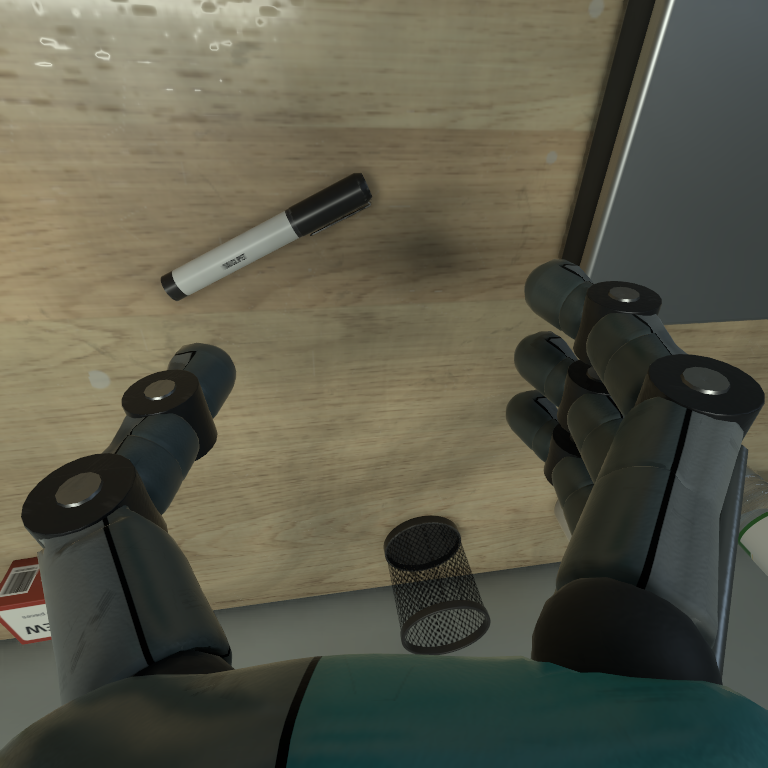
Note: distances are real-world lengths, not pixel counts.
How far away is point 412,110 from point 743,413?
0.830 feet

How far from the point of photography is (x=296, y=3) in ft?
0.730

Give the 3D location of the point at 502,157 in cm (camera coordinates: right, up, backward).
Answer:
(7.2, 13.8, -27.9)

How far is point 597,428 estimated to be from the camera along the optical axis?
0.091m

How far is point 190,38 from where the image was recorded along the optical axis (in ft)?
0.733

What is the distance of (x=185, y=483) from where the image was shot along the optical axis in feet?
1.270

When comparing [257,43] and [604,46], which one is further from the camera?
[604,46]

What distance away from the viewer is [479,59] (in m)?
0.248

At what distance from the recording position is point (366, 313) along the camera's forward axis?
1.064ft

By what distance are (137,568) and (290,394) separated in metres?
0.289

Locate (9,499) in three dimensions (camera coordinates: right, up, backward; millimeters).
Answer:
(-298, -92, -366)

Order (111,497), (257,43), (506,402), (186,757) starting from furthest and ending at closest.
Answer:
1. (506,402)
2. (257,43)
3. (111,497)
4. (186,757)

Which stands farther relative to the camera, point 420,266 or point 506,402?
point 506,402

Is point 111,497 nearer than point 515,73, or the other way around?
point 111,497

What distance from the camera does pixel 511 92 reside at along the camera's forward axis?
0.260 meters

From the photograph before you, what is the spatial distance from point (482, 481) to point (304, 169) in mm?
320

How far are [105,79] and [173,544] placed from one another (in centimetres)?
25.4

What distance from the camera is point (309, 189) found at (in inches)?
10.69

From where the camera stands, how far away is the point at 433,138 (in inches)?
10.51

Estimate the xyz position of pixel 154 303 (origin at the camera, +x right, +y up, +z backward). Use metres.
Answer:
(-0.147, 0.052, -0.295)

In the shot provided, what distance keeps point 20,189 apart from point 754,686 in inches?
28.57

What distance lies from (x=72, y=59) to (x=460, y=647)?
19.95 inches

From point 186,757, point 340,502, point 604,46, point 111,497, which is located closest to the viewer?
point 186,757
